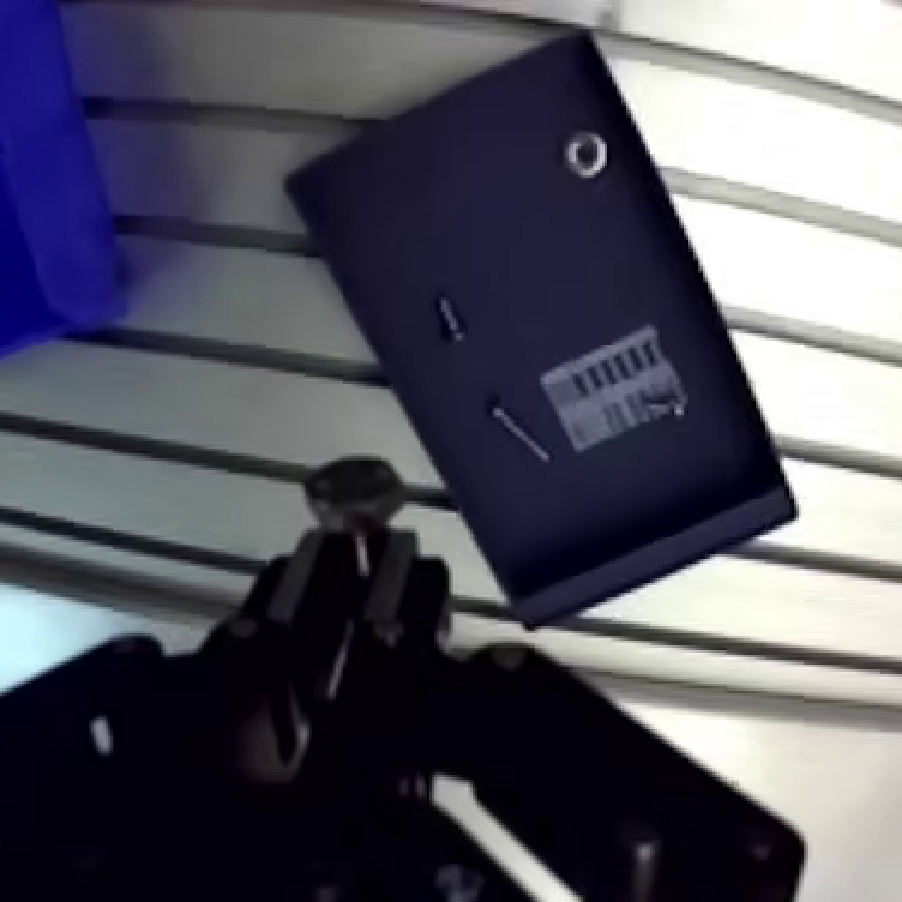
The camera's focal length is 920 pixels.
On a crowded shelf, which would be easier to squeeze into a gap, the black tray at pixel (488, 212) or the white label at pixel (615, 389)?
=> the white label
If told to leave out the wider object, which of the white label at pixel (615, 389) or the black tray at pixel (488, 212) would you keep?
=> the white label
